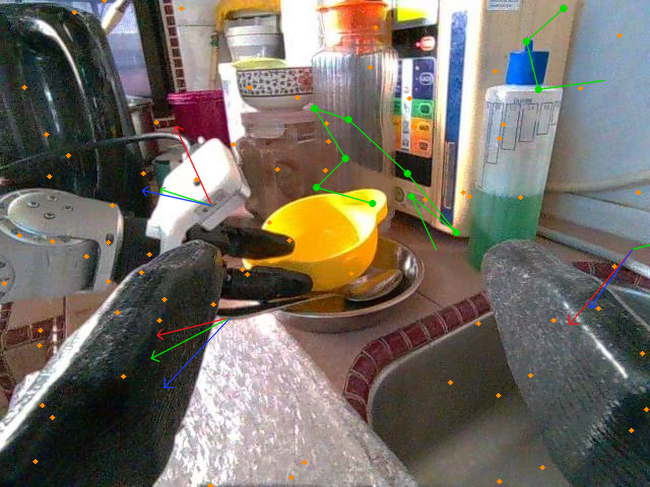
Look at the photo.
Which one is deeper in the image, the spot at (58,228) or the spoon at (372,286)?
spoon at (372,286)
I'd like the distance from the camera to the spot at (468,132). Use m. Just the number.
0.385
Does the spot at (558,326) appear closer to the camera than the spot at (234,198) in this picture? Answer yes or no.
Yes
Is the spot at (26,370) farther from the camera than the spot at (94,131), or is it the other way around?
spot at (94,131)
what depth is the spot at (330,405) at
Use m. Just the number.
0.237
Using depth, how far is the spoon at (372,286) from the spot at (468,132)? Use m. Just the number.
0.175
